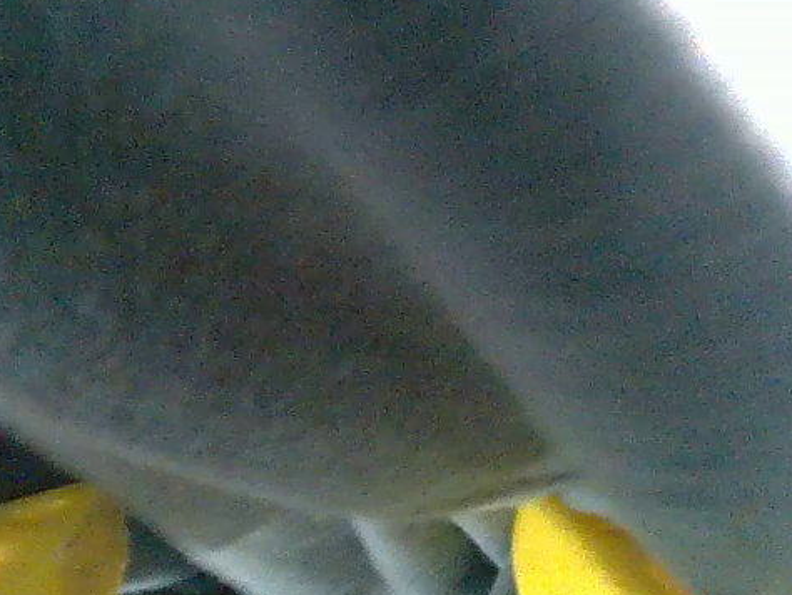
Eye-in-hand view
How far do the arm's fingertips sit from the t-shirt at (281,216)? (in centimeters) Digits only.
5.2
